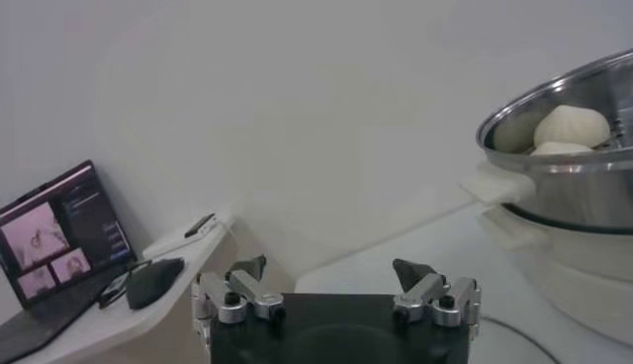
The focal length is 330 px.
Operator: How much further from the camera does the spot at pixel (264, 73) appear to be than the spot at pixel (596, 298)? A rough figure will do.
Robot: 33 cm
Operator: How much further from the camera does the spot at pixel (34, 170) appear to be than the spot at pixel (504, 102)? A rough figure will do.
Robot: 13 cm
Operator: How much further from the camera does the spot at pixel (215, 125) appear to be than the spot at pixel (127, 323)? A rough figure will do.
Robot: 24 cm
